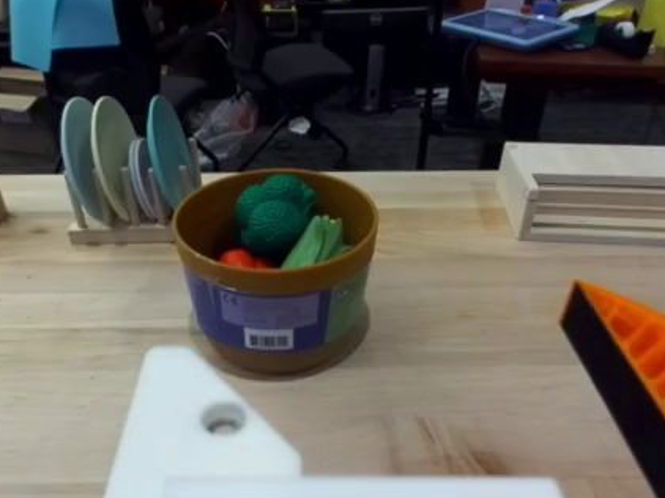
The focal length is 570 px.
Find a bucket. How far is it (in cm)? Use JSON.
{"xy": [281, 317], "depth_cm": 35.9}
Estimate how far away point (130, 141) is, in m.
0.541
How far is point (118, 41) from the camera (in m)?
1.723
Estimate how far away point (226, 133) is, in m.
2.827
